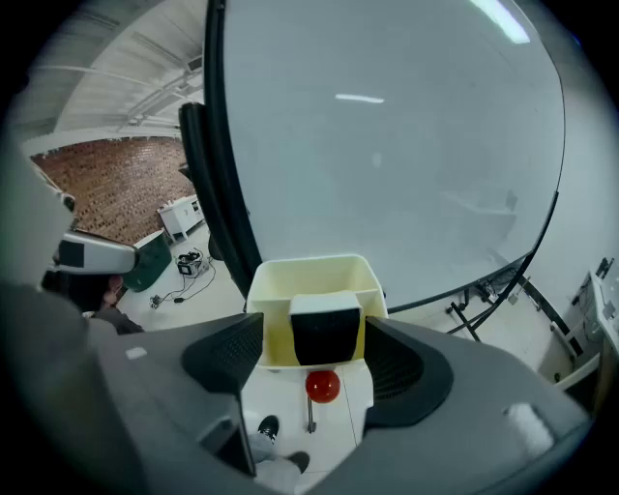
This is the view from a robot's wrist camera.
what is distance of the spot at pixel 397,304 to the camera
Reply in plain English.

Its depth is about 0.231 meters.

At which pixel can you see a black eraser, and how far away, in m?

327,333, 0.096 meters

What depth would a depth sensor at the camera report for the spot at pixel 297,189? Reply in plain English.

0.124 meters or so.

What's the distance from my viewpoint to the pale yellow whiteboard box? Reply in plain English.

Roughly 0.167 meters from the viewpoint.

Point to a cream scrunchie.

I don't see the cream scrunchie anywhere in the frame.

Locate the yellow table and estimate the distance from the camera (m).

There isn't a yellow table in this view.

